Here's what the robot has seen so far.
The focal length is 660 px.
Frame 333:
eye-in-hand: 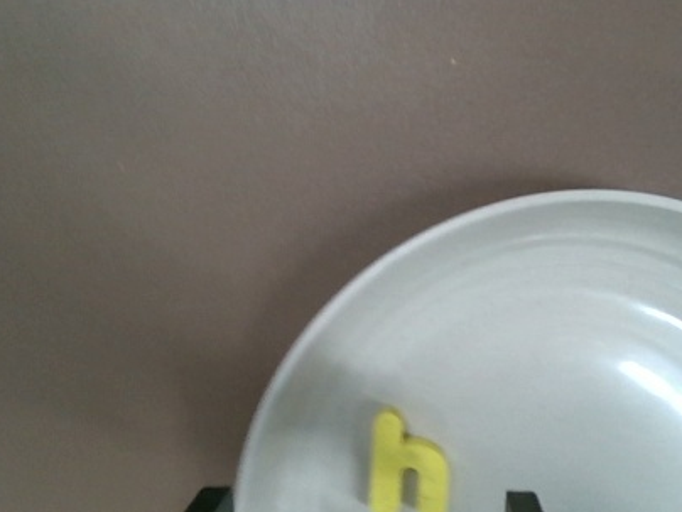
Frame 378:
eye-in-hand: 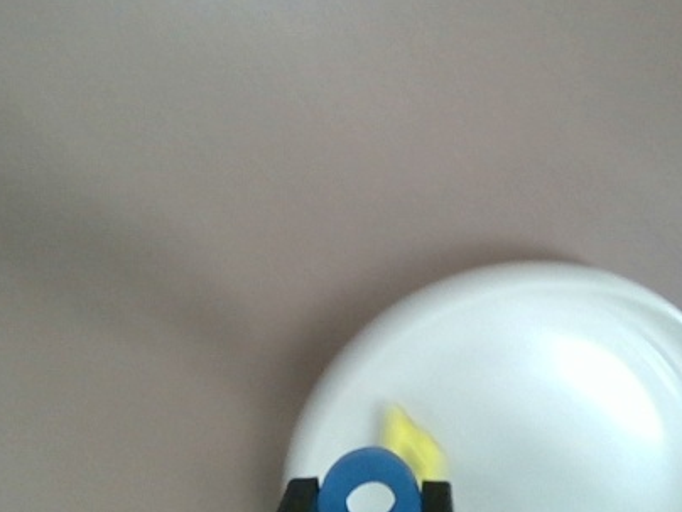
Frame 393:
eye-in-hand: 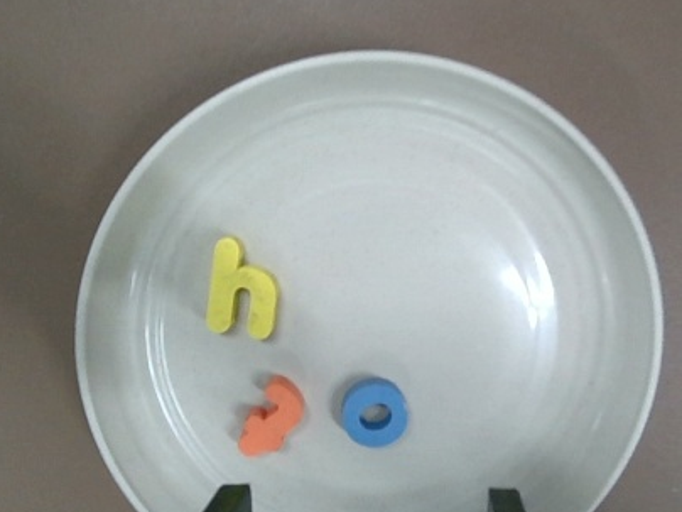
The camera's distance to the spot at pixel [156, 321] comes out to 23.5 centimetres.
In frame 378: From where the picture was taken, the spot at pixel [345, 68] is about 25.8 centimetres away.
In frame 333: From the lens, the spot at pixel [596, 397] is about 19.3 centimetres away.
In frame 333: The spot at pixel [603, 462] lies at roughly 19.4 centimetres from the camera.
